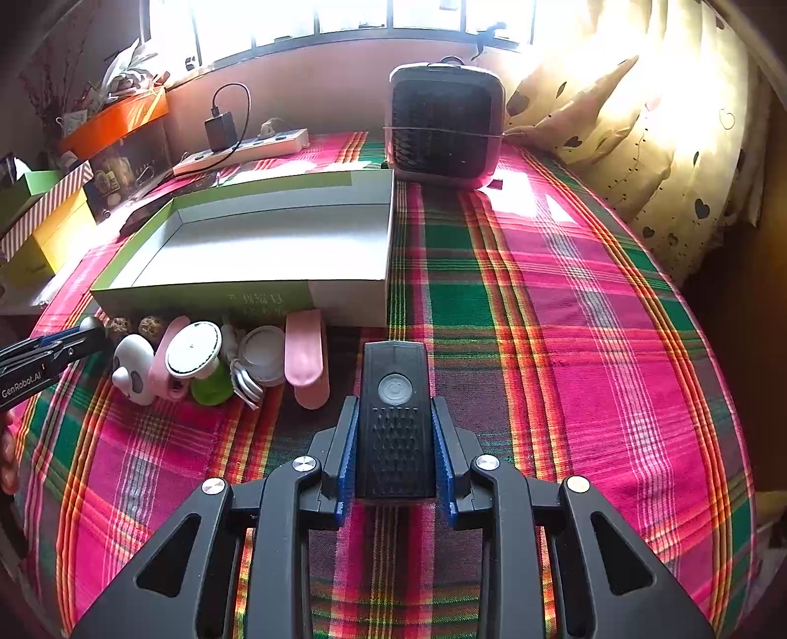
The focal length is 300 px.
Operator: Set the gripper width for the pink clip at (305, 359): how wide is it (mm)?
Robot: 20
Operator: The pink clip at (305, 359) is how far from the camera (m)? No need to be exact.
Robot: 0.13
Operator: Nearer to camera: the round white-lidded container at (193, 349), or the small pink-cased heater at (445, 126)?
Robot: round white-lidded container
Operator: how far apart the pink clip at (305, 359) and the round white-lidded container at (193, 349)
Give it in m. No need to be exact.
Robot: 0.06
